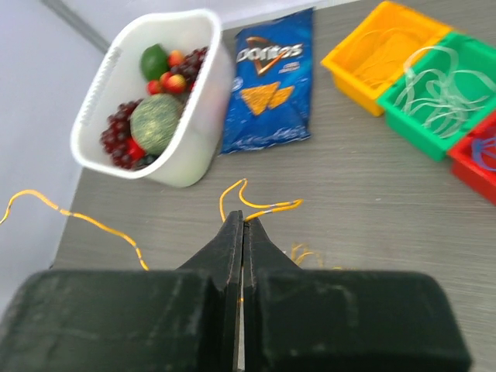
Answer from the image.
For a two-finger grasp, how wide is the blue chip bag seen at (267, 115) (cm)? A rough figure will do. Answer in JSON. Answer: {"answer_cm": 15}
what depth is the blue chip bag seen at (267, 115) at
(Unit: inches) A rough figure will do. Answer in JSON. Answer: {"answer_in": 23}
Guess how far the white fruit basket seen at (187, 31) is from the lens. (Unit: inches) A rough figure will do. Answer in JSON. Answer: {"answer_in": 25}
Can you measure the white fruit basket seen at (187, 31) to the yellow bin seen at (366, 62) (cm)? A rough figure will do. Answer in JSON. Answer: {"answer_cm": 36}
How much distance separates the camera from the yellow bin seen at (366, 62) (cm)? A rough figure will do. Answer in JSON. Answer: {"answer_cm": 54}
